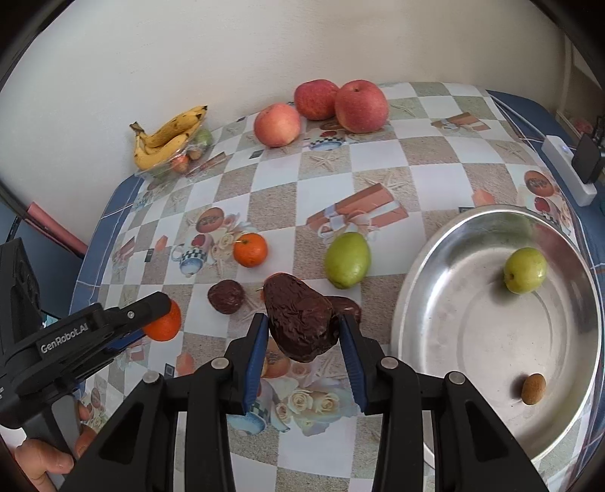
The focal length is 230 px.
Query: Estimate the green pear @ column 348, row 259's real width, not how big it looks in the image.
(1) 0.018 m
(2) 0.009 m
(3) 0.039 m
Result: (3) 0.039 m
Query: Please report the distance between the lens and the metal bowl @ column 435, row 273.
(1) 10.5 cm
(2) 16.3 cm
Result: (2) 16.3 cm
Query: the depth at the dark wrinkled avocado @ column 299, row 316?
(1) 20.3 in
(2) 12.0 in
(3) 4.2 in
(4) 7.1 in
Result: (3) 4.2 in
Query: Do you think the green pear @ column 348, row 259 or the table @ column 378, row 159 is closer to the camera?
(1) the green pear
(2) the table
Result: (1) the green pear
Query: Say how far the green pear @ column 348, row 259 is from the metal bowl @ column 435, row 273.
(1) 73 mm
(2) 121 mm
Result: (1) 73 mm
